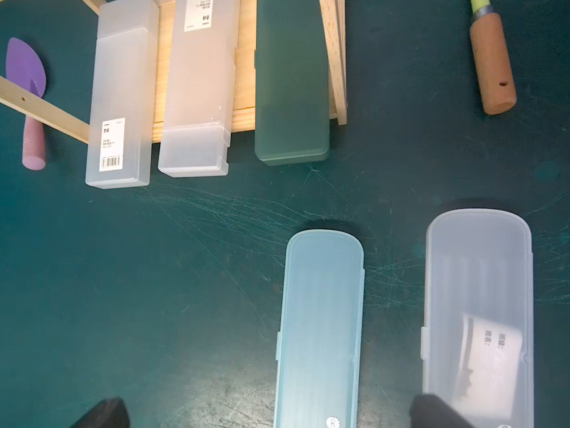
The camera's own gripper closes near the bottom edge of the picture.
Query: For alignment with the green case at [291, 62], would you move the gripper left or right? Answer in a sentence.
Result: To bring the tool in line with the green case, nudge it right.
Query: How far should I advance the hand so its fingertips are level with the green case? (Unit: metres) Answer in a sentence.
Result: Depth-wise, along the approach, the green case lies in front of the fingers by 0.270 meters.
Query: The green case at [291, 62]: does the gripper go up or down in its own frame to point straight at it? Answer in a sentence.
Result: In the gripper's frame, pointing straight at the green case at [291, 62] requires the gripper to move up.
